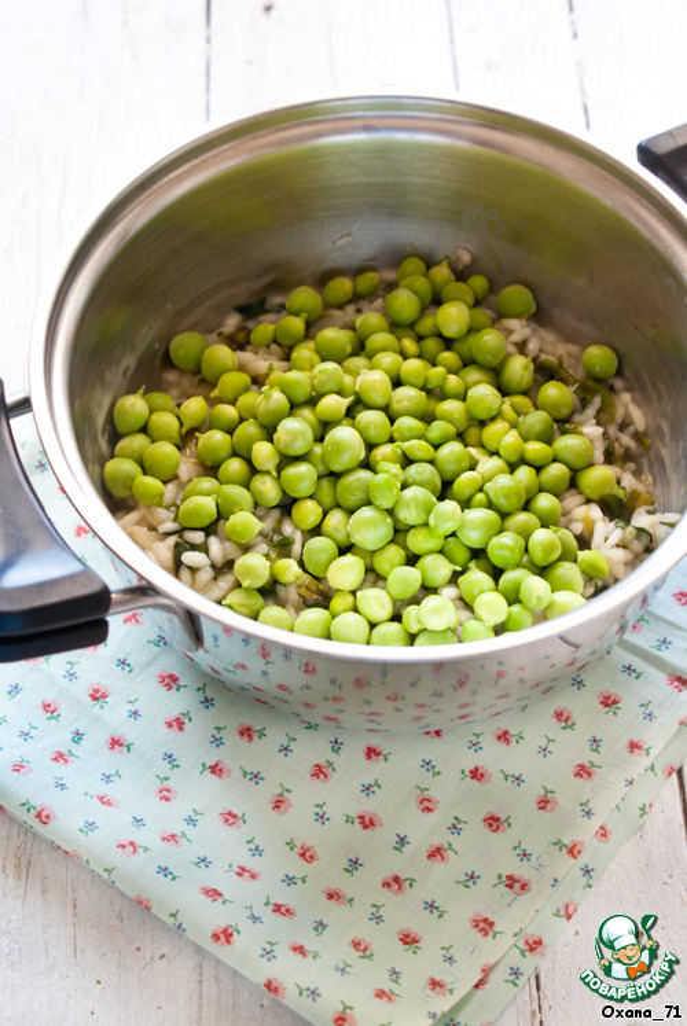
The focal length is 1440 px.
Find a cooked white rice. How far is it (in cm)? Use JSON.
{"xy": [263, 363], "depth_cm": 45.6}
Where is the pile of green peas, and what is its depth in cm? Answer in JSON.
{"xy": [381, 462], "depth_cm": 42.3}
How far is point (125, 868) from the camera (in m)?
0.394
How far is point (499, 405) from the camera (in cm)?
43.9
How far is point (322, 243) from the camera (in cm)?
47.1
